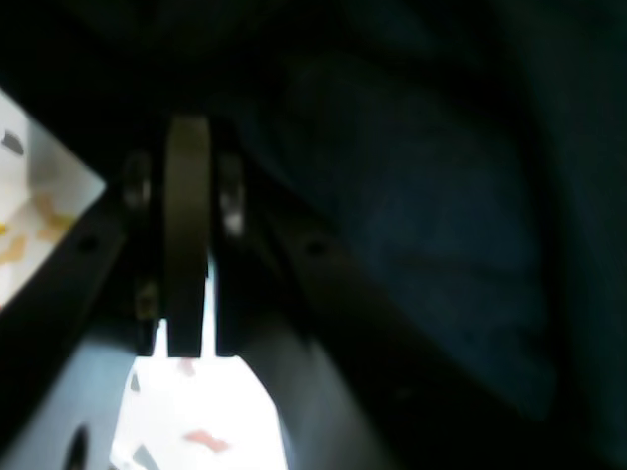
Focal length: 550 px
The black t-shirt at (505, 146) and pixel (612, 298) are 2.2 inches apart.
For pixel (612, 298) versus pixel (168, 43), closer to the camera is pixel (168, 43).
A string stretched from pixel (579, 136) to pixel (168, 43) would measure 4.7 inches.
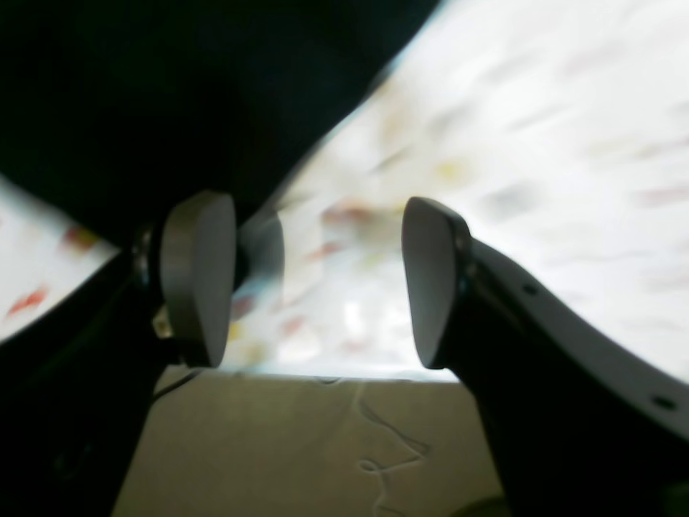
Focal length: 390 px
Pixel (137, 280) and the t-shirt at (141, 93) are 4.1 inches apart.
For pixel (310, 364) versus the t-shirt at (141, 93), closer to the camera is the t-shirt at (141, 93).
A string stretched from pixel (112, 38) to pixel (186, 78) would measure 1.2 inches.
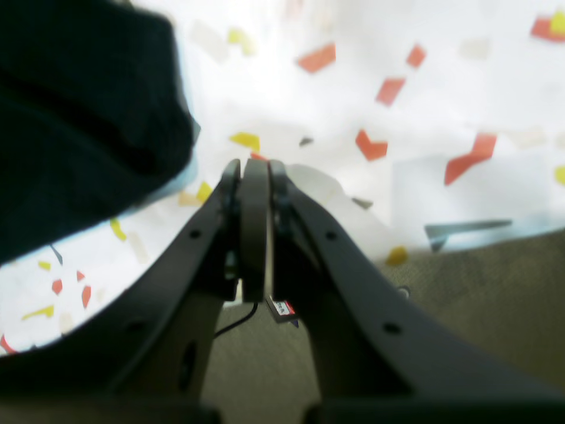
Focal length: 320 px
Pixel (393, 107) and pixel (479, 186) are 1.5 inches apart.
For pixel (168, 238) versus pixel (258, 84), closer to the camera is pixel (258, 84).
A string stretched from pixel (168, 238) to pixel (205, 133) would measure 2.0 inches.
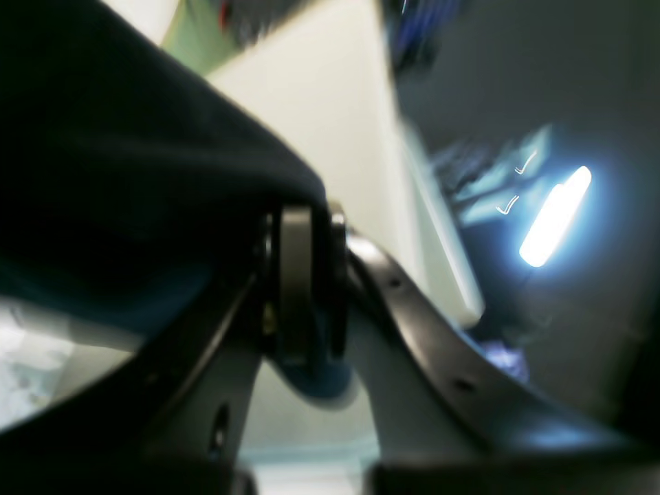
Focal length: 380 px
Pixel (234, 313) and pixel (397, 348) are 1.3 inches apart.
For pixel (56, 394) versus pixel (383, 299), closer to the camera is pixel (383, 299).
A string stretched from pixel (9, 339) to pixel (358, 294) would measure 20.0 inches.
